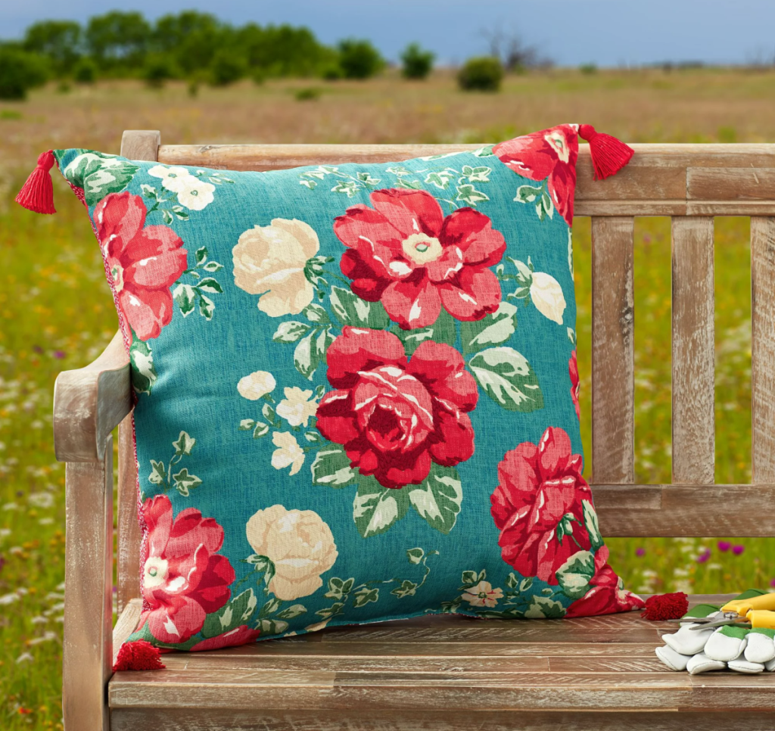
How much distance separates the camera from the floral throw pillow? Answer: Approximately 1.25 m
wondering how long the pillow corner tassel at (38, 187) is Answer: Approximately 0.07 m
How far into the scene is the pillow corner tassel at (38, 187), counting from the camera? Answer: Approximately 1.36 m
